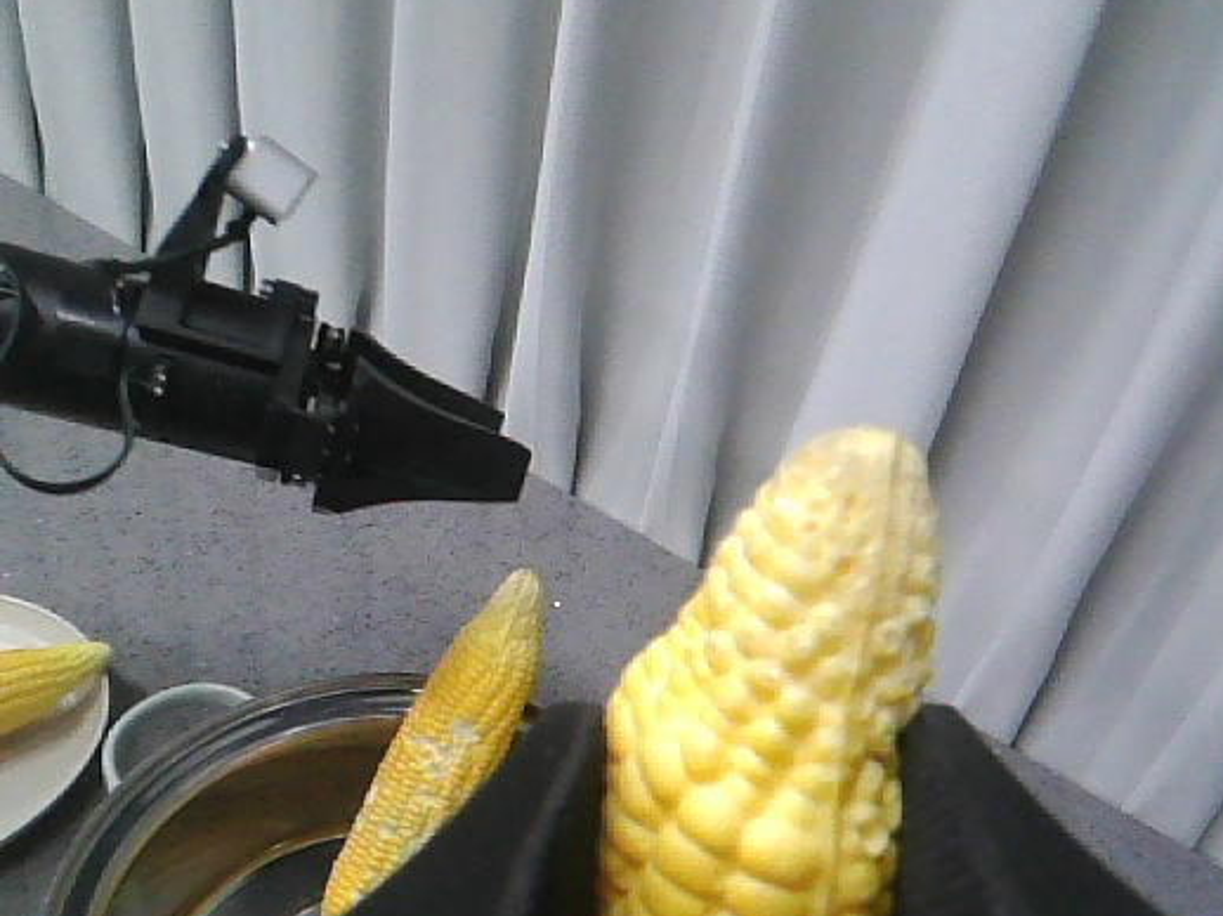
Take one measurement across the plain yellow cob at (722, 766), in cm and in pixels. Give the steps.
True span ≈ 2.7 cm
Edge pixels: (610, 752), (898, 788)
Span in pixels = sqrt((898 - 610)^2 + (788 - 752)^2) = 290 px
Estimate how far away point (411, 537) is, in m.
0.820
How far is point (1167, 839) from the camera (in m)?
0.753
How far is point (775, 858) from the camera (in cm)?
9.5
